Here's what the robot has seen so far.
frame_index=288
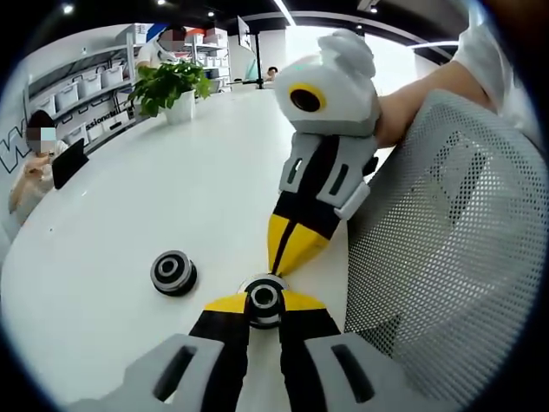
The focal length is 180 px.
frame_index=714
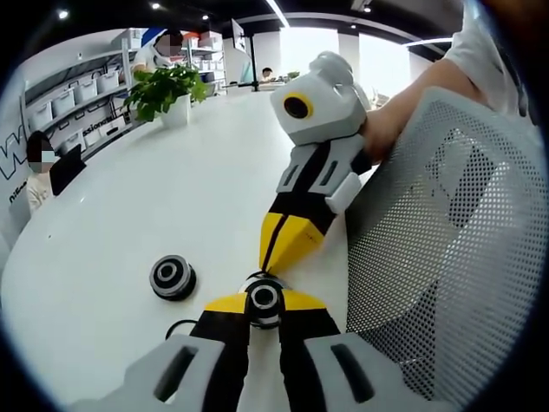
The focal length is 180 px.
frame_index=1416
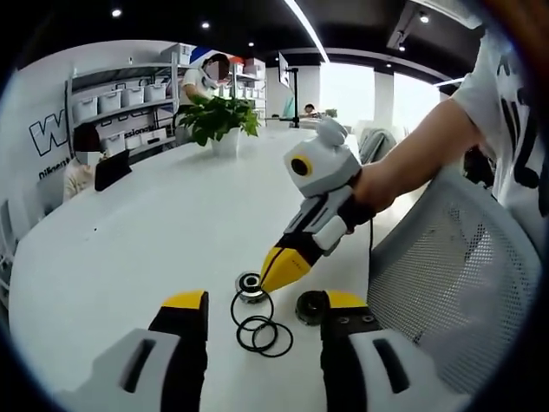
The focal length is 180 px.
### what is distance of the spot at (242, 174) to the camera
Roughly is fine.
59 centimeters.

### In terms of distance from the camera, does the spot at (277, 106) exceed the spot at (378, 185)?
Yes.

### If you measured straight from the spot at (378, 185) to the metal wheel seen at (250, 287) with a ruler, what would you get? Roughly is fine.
20 centimeters.

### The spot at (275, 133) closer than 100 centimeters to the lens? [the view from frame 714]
Yes.

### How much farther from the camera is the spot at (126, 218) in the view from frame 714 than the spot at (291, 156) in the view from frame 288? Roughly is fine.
5 centimeters.

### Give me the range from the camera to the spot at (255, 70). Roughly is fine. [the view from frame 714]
156 centimeters.

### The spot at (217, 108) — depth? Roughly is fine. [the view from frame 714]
86 centimeters.

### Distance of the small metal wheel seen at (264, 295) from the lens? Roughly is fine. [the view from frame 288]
13 centimeters.

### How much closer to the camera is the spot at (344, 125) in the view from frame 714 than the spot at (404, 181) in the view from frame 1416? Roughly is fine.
7 centimeters.

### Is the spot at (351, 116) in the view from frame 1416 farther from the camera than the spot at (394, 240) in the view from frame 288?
Yes.

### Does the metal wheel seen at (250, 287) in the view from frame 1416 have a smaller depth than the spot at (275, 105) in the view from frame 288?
Yes.

